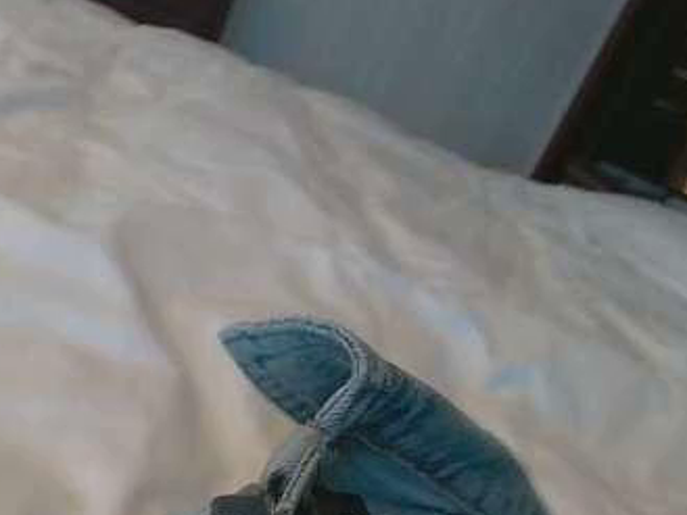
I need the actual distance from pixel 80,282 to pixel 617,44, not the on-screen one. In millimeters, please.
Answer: 3563 mm
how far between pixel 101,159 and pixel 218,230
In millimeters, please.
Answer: 172 mm
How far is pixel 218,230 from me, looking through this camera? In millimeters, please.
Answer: 592 mm
